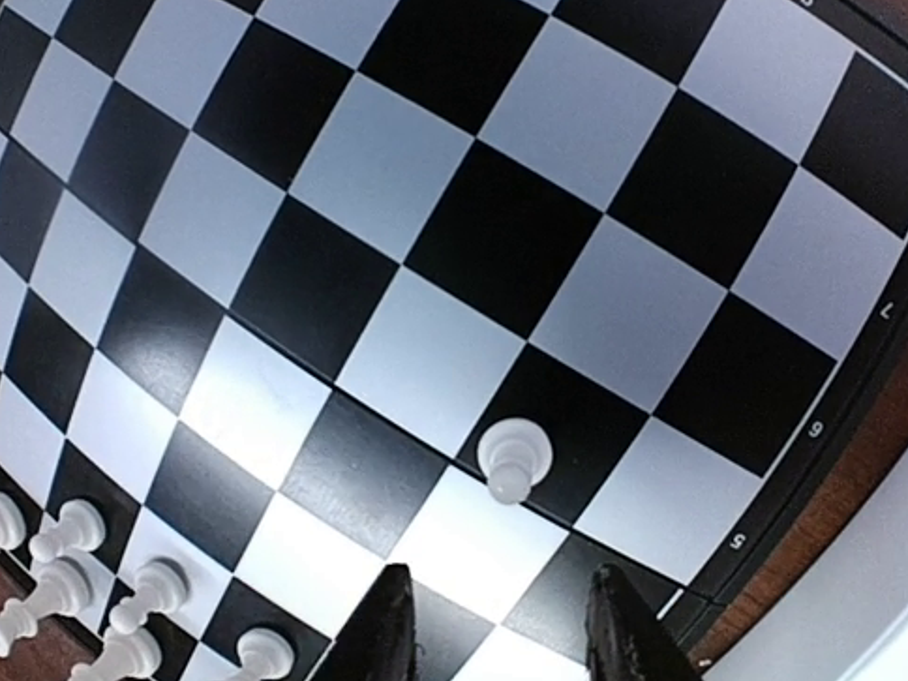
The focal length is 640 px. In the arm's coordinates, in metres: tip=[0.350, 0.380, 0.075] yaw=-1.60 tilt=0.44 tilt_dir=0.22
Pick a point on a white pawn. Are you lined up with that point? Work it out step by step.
White pawn: pixel (0, 528)
Going straight down, the gripper lands at: (524, 500)
Offset right in the picture ≈ -0.162 m
Offset up in the picture ≈ -0.029 m
Picture right, in the arm's axes = (cos(yaw), sin(yaw)) = (cos(-1.60), sin(-1.60)) = (-0.029, -1.000)
Picture up, in the arm's axes = (-sin(yaw), cos(yaw)) = (1.000, -0.029)
Move = offset right × picture right + offset up × picture up = -0.162 × (-0.029, -1.000) + (-0.029) × (1.000, -0.029) = (-0.024, 0.163) m
New position = tip + move = (0.350, 0.380) + (-0.024, 0.163) = (0.326, 0.543) m
Length of the move = √((-0.024)² + 0.163²) = 0.165 m
Lined up (within 0.02 m)? 0.165 ≥ 0.02, so no
